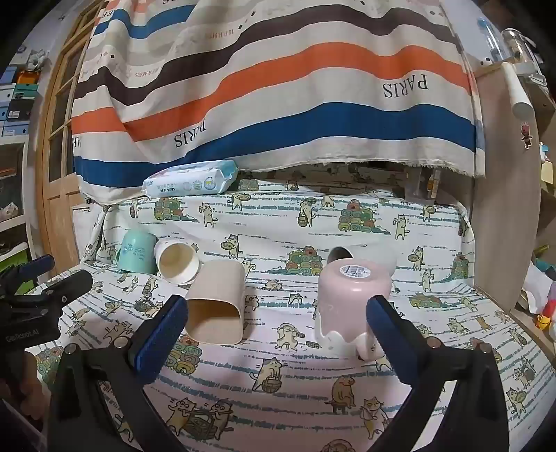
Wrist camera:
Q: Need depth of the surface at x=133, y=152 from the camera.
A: approx. 413 mm
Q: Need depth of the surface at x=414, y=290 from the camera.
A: approx. 367 mm
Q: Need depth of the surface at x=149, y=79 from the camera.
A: approx. 385 mm
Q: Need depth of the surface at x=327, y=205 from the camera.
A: approx. 392 mm
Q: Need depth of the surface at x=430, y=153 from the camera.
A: approx. 286 mm
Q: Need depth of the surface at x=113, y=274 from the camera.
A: approx. 365 mm
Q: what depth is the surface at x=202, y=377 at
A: approx. 171 mm
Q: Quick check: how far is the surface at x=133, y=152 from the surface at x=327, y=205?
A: approx. 477 mm
